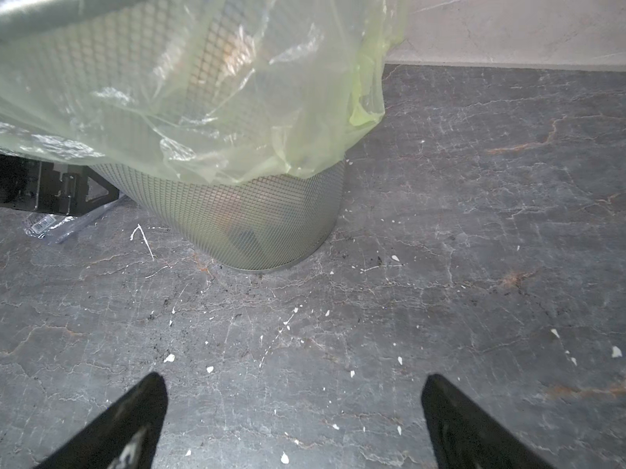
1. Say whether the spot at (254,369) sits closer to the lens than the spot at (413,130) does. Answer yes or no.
Yes
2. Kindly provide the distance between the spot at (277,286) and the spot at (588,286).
13.0 inches
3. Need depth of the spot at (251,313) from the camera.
12.2 inches
